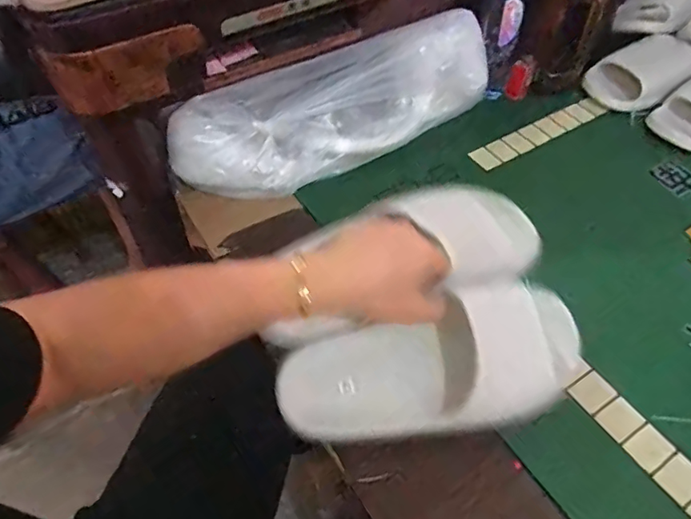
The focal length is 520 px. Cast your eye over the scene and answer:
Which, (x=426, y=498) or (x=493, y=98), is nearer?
(x=426, y=498)

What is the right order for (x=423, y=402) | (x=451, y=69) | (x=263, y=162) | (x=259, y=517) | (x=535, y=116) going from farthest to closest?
(x=535, y=116) → (x=451, y=69) → (x=263, y=162) → (x=259, y=517) → (x=423, y=402)

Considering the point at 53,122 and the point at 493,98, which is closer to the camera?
the point at 53,122

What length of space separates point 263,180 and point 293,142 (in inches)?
2.34

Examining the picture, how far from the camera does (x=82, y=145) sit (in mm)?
717

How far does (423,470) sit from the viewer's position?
440mm

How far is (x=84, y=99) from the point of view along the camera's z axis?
1.675 ft

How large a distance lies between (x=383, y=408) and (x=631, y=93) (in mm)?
637

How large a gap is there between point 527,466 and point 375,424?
0.137 metres

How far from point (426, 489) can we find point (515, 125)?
533 millimetres

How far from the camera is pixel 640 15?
0.849 m

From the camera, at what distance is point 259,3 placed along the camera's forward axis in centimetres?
53.9

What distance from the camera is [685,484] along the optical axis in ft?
1.452

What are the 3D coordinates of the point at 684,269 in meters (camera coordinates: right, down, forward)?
(0.380, 0.011, 0.593)

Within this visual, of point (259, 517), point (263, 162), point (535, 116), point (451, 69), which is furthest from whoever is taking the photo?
point (535, 116)

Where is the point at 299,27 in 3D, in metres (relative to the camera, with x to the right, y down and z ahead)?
(-0.053, -0.262, 0.588)

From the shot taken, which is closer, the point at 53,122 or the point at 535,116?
the point at 53,122

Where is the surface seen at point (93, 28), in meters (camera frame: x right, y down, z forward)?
(-0.227, -0.207, 0.463)

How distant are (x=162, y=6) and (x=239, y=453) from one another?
455 mm

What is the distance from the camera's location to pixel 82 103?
20.18 inches

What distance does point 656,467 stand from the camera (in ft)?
1.474

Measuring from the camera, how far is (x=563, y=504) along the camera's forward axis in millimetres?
424

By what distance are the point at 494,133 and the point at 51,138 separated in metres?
0.608
